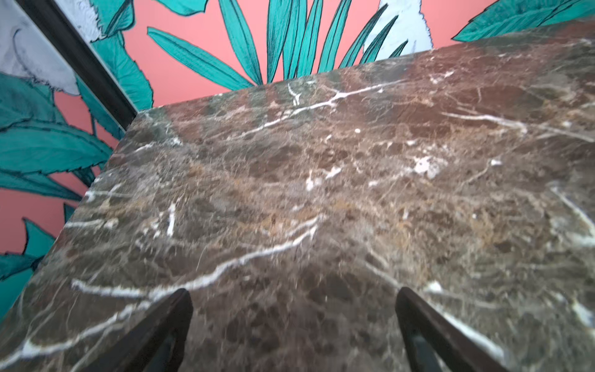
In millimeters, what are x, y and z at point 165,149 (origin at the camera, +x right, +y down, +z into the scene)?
(-180, -40, 300)

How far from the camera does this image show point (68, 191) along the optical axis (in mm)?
304

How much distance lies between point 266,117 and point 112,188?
0.719 feet

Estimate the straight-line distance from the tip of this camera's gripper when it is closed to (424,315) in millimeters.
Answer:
53

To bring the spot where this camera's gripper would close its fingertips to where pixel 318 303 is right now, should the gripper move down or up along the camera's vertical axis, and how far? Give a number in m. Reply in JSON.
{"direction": "down", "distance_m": 0.033}

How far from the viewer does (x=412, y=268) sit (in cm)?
15.5

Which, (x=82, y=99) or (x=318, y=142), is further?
(x=82, y=99)

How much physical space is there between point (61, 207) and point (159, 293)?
247 mm

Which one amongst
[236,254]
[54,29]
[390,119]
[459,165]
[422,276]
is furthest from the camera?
[54,29]

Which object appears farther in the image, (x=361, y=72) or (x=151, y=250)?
(x=361, y=72)

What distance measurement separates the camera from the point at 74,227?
0.231 meters

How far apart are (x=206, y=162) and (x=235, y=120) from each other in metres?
0.086

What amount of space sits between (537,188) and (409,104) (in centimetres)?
15.4

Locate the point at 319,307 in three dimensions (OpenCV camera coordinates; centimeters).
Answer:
(2.1, 8.5, 14.9)

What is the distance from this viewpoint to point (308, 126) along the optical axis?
283 millimetres

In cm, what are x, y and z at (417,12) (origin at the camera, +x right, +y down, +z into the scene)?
(22.5, -27.5, 36.9)

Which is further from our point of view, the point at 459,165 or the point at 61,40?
the point at 61,40

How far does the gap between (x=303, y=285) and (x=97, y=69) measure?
0.472m

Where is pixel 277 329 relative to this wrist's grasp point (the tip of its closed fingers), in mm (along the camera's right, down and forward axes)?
(-8, 46, 50)

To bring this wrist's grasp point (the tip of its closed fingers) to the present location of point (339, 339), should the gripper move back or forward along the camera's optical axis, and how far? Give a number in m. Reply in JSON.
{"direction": "forward", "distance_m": 0.042}

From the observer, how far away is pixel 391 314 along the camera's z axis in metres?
0.140

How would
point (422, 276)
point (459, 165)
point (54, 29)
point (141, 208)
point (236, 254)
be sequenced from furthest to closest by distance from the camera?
1. point (54, 29)
2. point (141, 208)
3. point (459, 165)
4. point (236, 254)
5. point (422, 276)

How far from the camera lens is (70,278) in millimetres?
193

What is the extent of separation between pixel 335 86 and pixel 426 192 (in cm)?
21.6

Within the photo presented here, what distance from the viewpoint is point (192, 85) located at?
408 millimetres

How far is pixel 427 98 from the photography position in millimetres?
283

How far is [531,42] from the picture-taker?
33.1 centimetres
